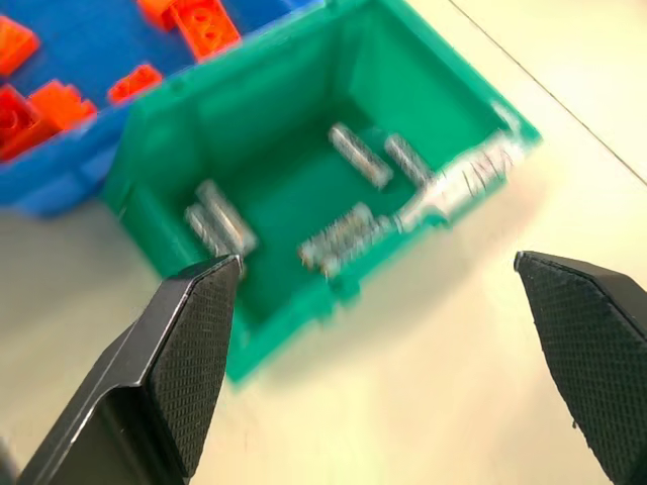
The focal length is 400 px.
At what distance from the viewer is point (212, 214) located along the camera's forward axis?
231mm

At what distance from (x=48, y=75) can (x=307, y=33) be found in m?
0.178

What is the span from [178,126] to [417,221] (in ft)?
0.416

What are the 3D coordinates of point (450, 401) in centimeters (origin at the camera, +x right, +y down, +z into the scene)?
(6.9, 8.4, 20.8)

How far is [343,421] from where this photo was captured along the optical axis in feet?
0.658

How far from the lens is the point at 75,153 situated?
7.50 inches

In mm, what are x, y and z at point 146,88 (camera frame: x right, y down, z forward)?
(-106, -95, 244)

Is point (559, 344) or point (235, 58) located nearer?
point (559, 344)

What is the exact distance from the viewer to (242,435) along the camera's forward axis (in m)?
0.193

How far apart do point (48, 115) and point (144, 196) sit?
0.094m

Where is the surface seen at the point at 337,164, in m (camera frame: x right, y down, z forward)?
(0.012, -0.051, 0.258)

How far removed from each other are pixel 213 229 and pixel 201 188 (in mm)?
28

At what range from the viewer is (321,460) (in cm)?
19.4

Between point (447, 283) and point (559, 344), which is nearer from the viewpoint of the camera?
point (559, 344)

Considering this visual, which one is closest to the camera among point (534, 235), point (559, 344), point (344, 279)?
point (559, 344)

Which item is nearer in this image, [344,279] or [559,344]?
[559,344]

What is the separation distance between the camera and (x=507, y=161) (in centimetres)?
20.3

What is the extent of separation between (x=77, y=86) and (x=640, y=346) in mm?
308

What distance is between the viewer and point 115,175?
0.199m

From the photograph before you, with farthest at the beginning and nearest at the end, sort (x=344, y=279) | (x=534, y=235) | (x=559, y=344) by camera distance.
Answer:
1. (x=534, y=235)
2. (x=344, y=279)
3. (x=559, y=344)

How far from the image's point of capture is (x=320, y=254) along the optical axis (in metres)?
0.227

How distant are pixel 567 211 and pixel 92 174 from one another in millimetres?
284

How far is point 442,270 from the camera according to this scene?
229 millimetres
